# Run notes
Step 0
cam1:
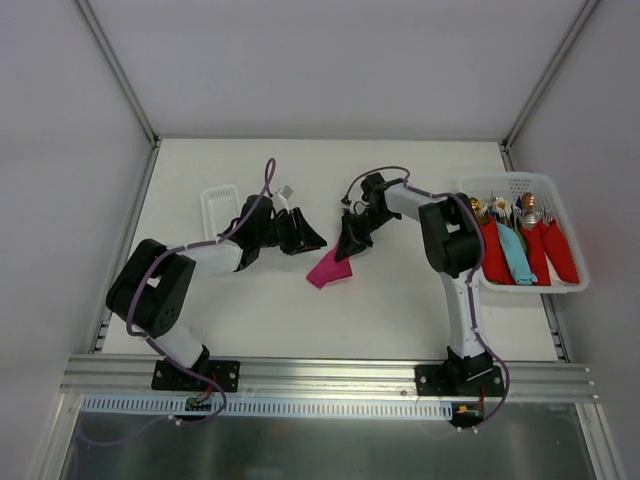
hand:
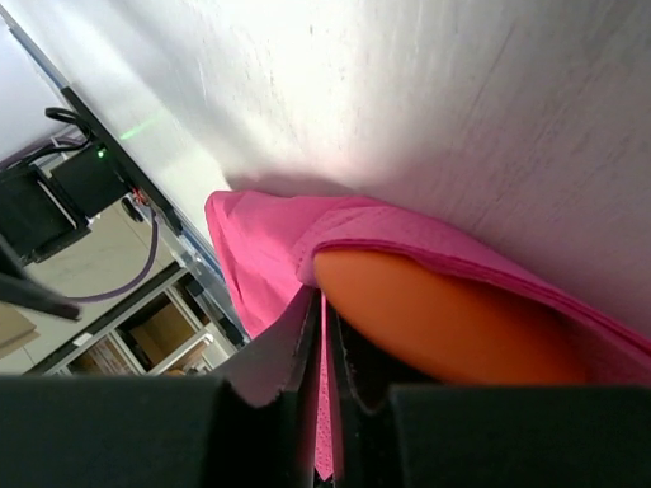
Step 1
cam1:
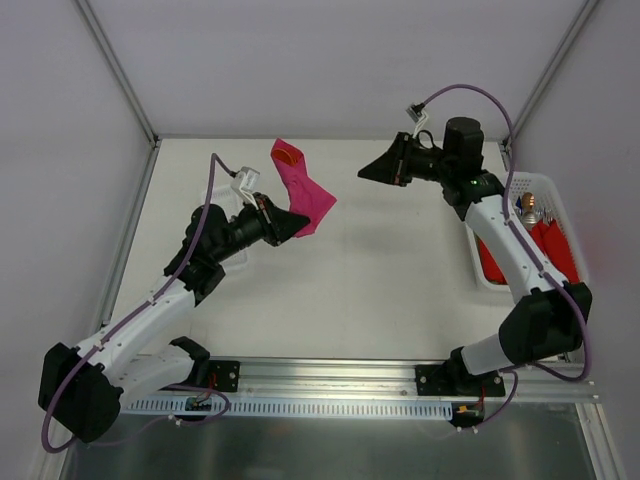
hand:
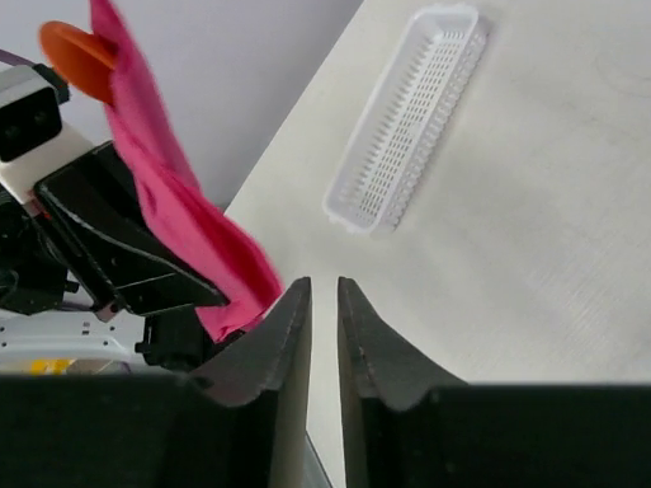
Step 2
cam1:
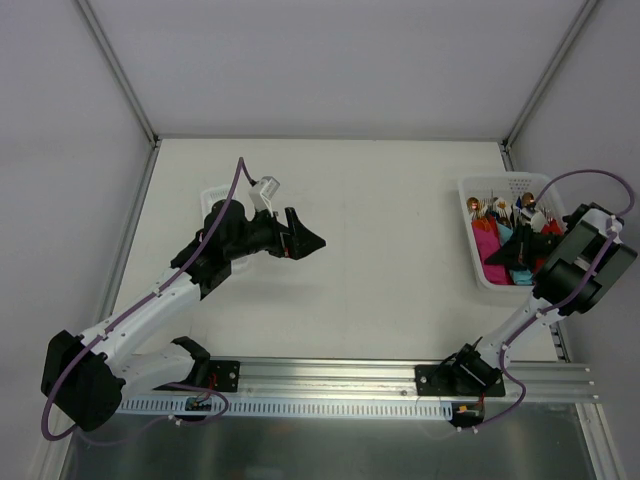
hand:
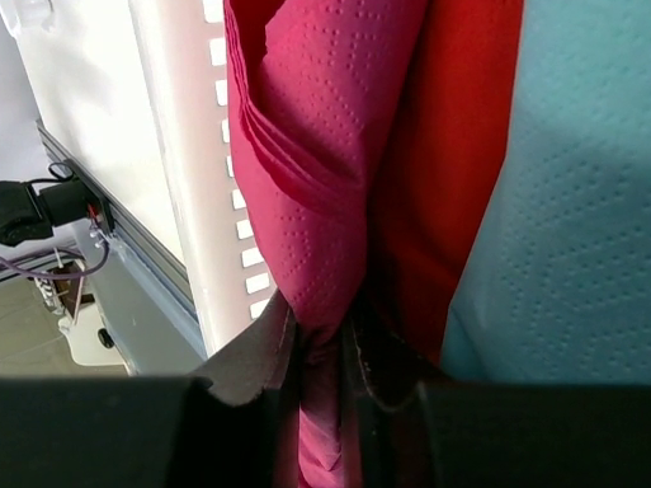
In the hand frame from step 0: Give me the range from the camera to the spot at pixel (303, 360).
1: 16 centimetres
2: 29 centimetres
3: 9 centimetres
3: 9 centimetres
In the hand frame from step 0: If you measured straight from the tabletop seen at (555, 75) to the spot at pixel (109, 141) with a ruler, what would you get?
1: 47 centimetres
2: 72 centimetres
1: 47 centimetres
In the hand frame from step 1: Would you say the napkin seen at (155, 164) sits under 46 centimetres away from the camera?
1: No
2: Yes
2: Yes
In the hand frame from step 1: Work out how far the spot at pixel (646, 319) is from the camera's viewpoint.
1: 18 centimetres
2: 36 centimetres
2: 36 centimetres
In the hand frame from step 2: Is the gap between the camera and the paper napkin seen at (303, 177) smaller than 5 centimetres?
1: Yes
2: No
2: No
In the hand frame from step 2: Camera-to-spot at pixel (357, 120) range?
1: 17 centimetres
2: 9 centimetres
2: 9 centimetres
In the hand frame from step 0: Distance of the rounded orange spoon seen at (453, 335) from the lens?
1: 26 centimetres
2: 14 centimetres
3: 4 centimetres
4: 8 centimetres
4: 8 centimetres
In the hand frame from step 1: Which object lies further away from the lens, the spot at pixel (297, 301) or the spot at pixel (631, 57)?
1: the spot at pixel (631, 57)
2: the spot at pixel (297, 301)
1: the spot at pixel (631, 57)
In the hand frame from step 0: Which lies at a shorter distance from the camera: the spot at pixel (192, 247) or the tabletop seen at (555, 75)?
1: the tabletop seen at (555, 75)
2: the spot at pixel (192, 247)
1: the tabletop seen at (555, 75)
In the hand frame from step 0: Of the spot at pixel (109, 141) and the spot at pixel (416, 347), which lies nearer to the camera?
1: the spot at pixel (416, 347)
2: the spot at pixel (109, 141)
1: the spot at pixel (416, 347)
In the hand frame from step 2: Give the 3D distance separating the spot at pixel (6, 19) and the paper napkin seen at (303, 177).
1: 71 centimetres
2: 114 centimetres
1: 71 centimetres
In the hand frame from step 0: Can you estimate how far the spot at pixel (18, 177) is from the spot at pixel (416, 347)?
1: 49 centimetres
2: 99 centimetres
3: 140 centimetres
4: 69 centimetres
1: 49 centimetres
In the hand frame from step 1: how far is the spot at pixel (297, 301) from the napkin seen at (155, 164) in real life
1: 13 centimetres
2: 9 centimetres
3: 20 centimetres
1: 13 centimetres
